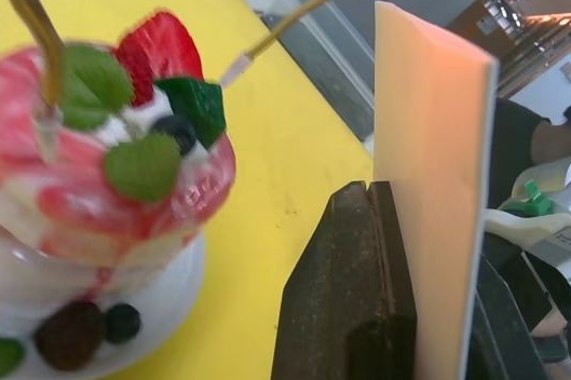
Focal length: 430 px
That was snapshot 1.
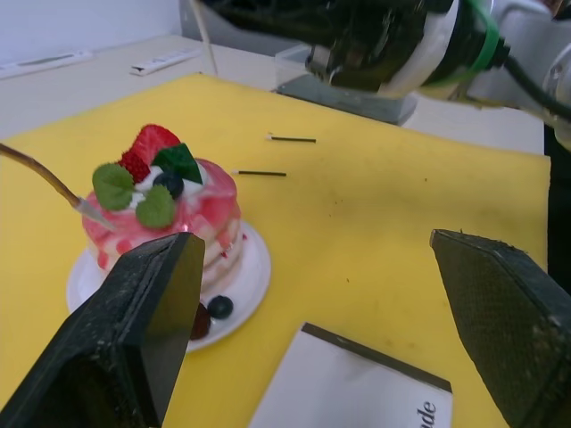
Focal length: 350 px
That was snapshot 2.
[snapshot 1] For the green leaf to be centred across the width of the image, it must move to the right.
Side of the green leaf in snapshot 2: left.
